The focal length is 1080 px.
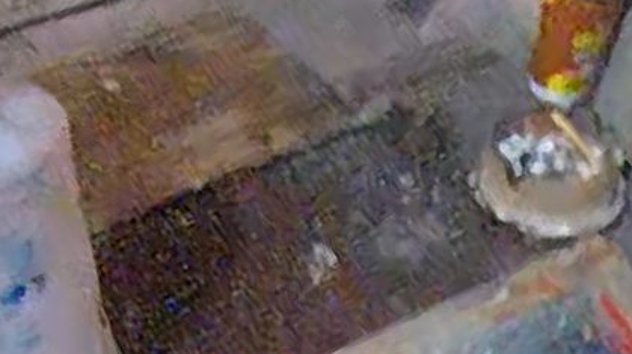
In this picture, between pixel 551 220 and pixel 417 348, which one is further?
pixel 551 220

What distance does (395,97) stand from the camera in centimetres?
80.2

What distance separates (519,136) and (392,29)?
0.449 ft

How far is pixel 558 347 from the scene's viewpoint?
604 mm

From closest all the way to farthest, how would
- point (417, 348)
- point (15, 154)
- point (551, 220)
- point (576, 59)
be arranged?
point (15, 154), point (417, 348), point (551, 220), point (576, 59)

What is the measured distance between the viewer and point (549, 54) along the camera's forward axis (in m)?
0.786

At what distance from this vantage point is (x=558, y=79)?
2.606 ft

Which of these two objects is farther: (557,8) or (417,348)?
(557,8)

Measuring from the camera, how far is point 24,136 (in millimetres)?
450

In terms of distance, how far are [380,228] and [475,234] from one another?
60 mm

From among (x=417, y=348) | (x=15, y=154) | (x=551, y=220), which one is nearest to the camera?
(x=15, y=154)

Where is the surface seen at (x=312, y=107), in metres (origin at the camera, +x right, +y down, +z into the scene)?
(-0.002, -0.051, 0.801)

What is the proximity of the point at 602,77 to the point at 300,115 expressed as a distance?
217 millimetres

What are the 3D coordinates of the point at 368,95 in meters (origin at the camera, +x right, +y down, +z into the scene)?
(0.039, -0.060, 0.802)

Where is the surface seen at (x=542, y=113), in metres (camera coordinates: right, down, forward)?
(0.152, -0.042, 0.743)

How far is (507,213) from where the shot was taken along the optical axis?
69.6cm

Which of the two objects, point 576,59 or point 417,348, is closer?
point 417,348

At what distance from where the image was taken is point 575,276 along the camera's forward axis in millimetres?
617

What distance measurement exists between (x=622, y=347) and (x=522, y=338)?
0.176ft

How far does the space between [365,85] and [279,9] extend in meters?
0.084

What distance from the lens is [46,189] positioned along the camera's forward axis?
0.457 m

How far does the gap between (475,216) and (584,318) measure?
113 millimetres

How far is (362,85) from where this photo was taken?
801 millimetres
